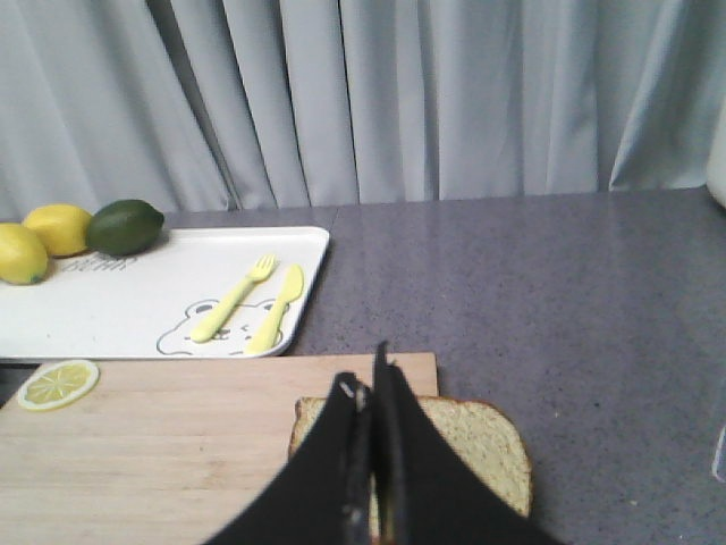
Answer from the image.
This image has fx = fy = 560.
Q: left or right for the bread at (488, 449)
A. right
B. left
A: A.
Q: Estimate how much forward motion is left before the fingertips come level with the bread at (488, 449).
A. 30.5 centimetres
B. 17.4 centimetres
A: B.
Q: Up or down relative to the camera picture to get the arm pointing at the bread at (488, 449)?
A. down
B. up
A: A.
